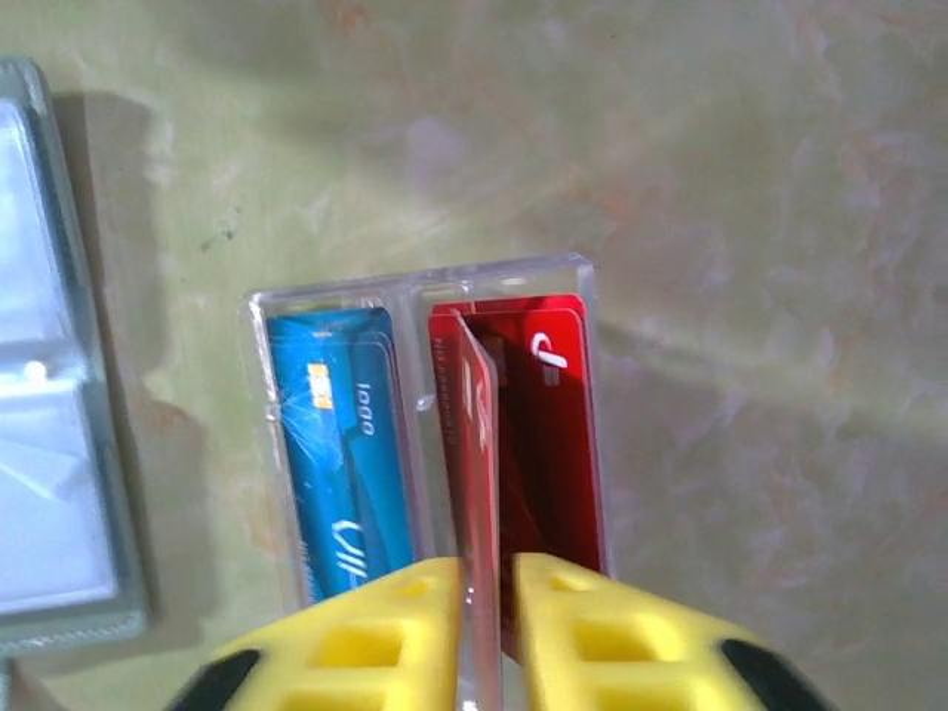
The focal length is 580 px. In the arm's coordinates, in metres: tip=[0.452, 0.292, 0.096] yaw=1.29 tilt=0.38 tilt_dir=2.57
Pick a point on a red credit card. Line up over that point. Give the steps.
Red credit card: pixel (557, 430)
Spot straight below the gripper: (456, 459)
Gap right in the picture: about 0.014 m
Gap up in the picture: about 0.023 m
Picture right, in the arm's axes = (cos(yaw), sin(yaw)) = (cos(1.29), sin(1.29)) = (0.277, 0.961)
Picture up, in the arm's axes = (-sin(yaw), cos(yaw)) = (-0.961, 0.277)
Move = gap right * picture right + gap up * picture up = 0.014 * (0.277, 0.961) + 0.023 * (-0.961, 0.277) = (-0.018, 0.020) m
Target = tip + move = (0.452, 0.292) + (-0.018, 0.020) = (0.434, 0.312) m
Length of the move = sqrt((-0.018)^2 + 0.020^2) = 0.027 m
Lined up before moving (within 0.02 m)? 0.027 >= 0.02, so no
